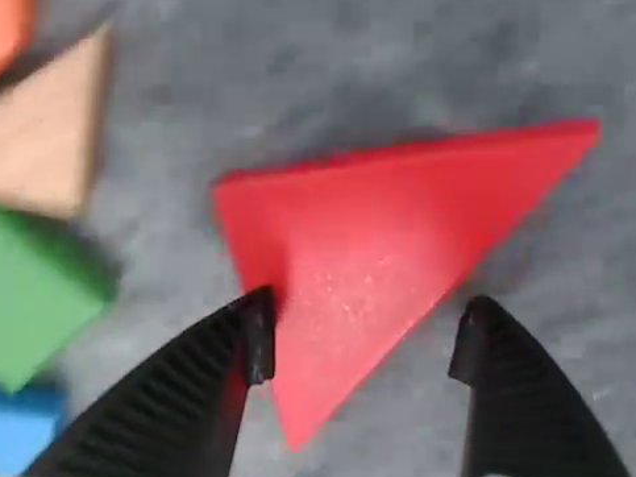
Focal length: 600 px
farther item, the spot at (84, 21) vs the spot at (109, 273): The spot at (109, 273)
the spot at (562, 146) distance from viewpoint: 0.11 meters
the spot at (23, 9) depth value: 0.10 meters
